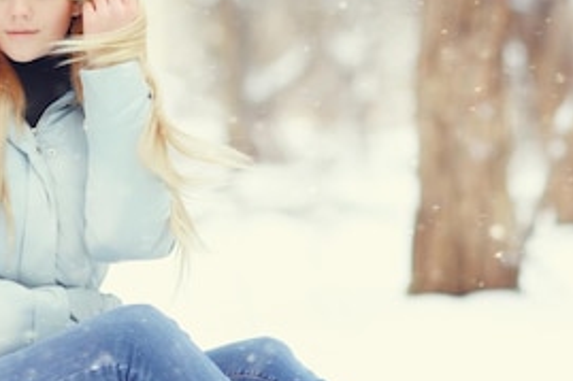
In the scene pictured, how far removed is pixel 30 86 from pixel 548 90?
25.1ft

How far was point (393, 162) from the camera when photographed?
28095mm

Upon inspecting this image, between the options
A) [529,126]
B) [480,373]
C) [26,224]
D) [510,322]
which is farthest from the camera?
[529,126]

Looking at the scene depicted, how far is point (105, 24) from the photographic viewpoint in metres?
2.87

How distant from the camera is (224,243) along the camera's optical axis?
13.0m

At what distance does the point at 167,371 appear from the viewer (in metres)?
2.56

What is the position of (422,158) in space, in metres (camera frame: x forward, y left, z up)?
(7.72, -0.74, 0.17)

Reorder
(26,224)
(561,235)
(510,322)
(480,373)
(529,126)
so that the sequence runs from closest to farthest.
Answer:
(26,224) < (480,373) < (510,322) < (561,235) < (529,126)

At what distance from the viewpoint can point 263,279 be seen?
966 cm

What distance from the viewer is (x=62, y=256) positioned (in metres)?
2.87

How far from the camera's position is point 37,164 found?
2.86 metres

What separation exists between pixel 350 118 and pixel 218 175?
24563mm

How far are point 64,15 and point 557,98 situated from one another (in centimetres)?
769

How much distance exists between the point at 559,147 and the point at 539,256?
1.08m

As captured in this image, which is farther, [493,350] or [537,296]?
[537,296]

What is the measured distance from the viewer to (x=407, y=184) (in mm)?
22458

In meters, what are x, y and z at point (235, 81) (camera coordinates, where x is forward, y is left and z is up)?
(17.57, 0.63, 1.34)

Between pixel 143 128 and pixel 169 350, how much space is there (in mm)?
511

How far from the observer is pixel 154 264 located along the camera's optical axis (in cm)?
1108

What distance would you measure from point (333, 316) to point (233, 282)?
2.40 metres

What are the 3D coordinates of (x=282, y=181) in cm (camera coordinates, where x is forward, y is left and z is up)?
(2030, 6, 12)

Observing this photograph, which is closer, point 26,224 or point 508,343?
point 26,224

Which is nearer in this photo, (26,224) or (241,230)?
(26,224)
